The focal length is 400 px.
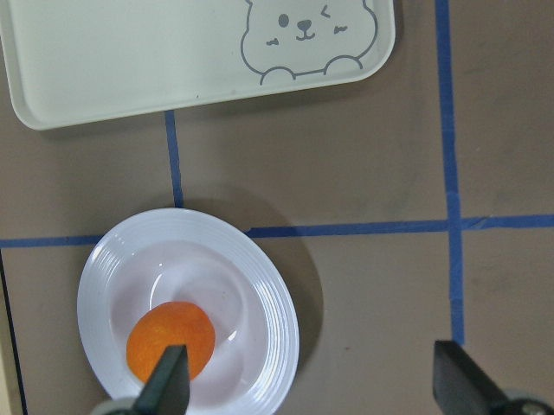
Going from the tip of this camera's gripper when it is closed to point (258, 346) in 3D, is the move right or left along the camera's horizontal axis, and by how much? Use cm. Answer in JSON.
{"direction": "left", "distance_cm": 3.0}

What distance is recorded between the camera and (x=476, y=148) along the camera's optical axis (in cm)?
31.4

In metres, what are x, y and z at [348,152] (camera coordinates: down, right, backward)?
(-0.046, 0.059, -0.340)

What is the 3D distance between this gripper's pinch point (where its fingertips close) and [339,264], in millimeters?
199

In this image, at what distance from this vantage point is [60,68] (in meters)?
0.402

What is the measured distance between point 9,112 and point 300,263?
0.350 metres

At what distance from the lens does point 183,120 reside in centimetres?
37.6

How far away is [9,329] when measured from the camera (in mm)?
468

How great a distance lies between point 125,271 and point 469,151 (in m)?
0.322

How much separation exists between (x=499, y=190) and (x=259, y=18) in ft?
0.793

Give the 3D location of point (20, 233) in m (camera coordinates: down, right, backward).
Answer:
(0.029, -0.287, -0.445)

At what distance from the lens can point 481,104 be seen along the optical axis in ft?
1.014

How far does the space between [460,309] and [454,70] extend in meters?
0.192

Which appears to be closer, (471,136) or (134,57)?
(471,136)

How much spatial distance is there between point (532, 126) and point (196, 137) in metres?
0.278

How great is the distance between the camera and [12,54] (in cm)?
41.3

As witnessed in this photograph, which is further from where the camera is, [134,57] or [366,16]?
[134,57]

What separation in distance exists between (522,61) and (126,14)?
0.341 m

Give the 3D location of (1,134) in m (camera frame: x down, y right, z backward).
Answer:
(-0.080, -0.302, -0.435)

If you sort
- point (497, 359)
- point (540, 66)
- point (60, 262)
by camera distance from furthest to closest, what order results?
1. point (60, 262)
2. point (497, 359)
3. point (540, 66)

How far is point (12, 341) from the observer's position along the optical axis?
0.469m

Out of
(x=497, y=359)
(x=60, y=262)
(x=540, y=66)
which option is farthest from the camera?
(x=60, y=262)

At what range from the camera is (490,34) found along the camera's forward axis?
0.302 meters

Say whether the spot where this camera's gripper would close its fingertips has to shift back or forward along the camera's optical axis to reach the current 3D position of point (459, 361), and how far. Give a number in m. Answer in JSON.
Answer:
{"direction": "back", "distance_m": 0.032}

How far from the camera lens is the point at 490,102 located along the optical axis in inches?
12.10

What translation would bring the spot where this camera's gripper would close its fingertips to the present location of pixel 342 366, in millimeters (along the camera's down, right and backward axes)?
(86, 46, -205)
